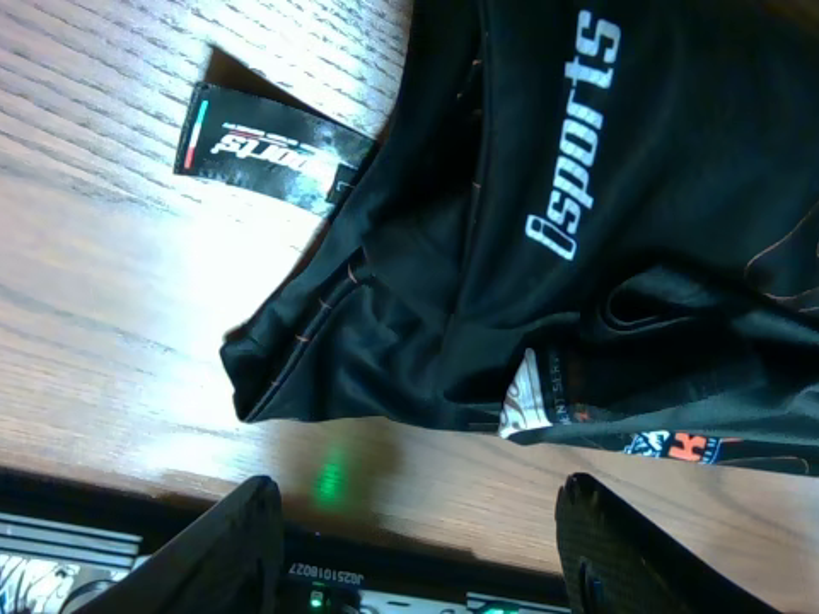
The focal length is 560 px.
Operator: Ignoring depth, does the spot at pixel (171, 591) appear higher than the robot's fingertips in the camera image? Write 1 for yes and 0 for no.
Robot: 0
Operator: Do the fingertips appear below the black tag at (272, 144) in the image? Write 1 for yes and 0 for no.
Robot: 1
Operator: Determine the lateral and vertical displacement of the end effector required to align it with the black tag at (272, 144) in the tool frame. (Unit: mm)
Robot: 39 millimetres to the left and 46 millimetres up
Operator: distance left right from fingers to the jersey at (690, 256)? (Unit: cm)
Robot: 7.7 centimetres to the right
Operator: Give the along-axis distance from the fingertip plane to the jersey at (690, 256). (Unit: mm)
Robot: 76 millimetres
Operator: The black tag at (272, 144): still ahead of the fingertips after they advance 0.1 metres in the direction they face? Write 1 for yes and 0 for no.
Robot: 0
